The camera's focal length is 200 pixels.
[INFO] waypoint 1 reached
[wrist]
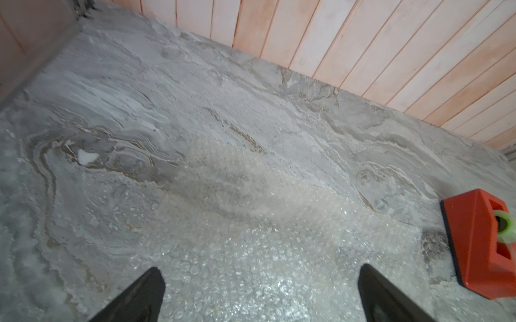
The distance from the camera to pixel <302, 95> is 0.42m.
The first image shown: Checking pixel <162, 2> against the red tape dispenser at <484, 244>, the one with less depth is the red tape dispenser at <484, 244>.
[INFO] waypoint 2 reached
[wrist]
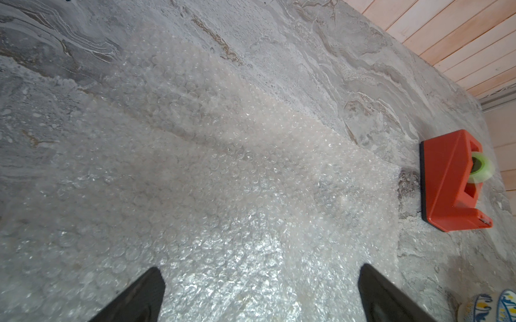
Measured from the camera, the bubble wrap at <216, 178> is 0.20m away.
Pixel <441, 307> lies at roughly 0.29m from the camera.
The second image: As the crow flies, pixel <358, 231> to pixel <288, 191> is 0.11m.
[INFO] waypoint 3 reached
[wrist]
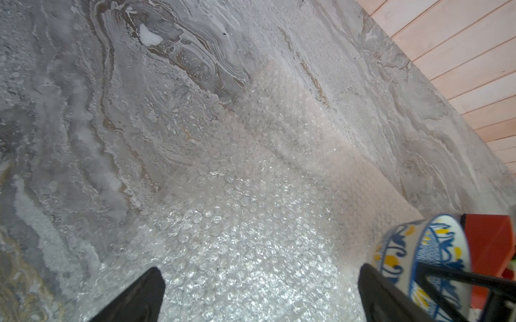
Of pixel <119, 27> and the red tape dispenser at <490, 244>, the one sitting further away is the red tape dispenser at <490, 244>.
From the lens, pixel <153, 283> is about 0.08m away.
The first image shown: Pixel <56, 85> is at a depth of 0.27m.
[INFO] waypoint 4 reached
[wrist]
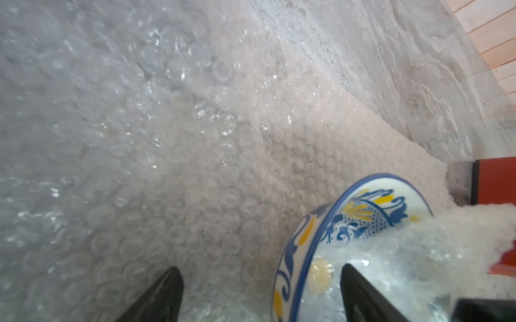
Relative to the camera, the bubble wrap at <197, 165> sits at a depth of 0.11m.
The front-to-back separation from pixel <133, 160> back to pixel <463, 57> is 0.24m.
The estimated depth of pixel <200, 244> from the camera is 0.10m.
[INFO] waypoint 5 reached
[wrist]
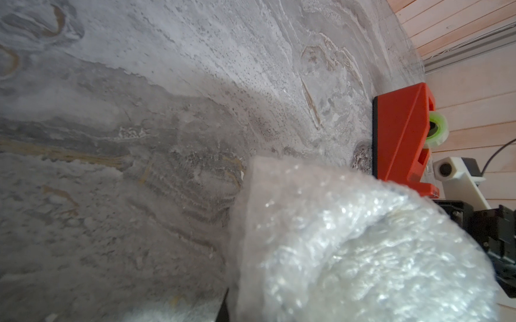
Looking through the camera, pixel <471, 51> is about 0.54m away.
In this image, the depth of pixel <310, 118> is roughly 0.20m.
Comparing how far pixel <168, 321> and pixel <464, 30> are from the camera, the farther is pixel <464, 30>.
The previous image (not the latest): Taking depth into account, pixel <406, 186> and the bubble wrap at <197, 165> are 0.12m apart.
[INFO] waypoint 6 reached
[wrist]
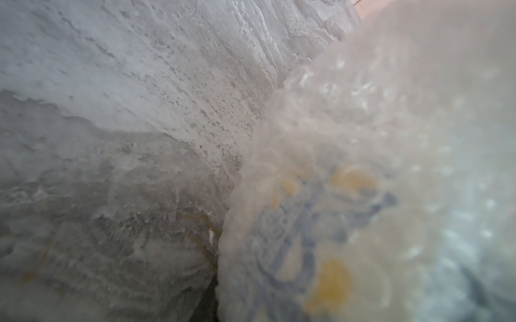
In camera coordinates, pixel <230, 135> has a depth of 0.12m.
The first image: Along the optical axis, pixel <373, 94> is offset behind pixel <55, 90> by 0.23m.
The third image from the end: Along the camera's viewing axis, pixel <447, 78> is 0.29m out.
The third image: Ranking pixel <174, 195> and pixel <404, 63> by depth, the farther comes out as pixel <404, 63>.
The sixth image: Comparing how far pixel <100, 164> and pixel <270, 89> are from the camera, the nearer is pixel <100, 164>.
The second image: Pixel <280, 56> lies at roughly 0.27m from the camera.
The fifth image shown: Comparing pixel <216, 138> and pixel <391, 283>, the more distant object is pixel <216, 138>.
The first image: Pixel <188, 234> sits 0.23m from the camera.
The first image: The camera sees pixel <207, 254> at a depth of 0.22m.
